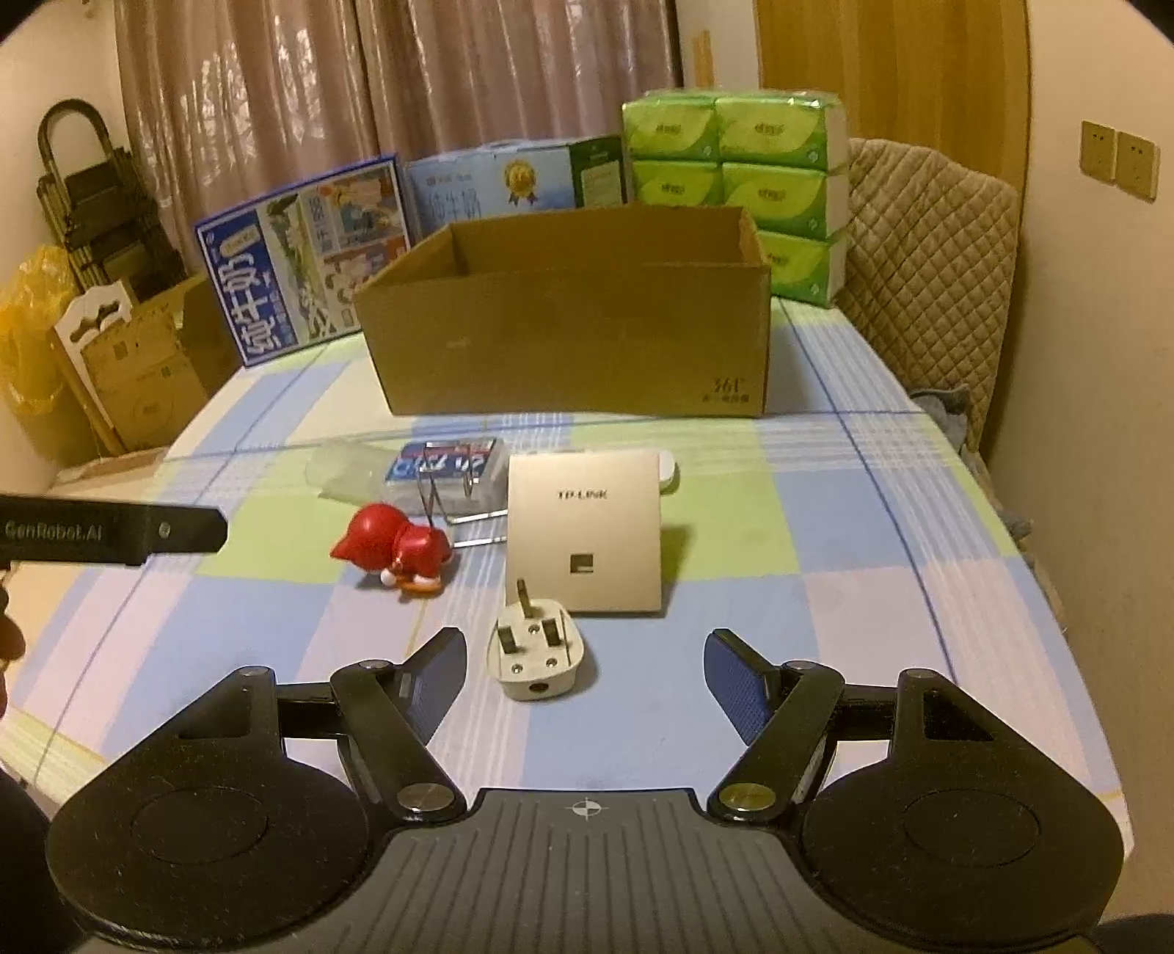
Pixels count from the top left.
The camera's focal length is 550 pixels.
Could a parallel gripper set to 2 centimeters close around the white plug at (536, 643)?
No
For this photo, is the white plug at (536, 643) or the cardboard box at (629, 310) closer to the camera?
The white plug
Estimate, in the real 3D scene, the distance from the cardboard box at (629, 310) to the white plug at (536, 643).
Roughly 24.3 centimeters
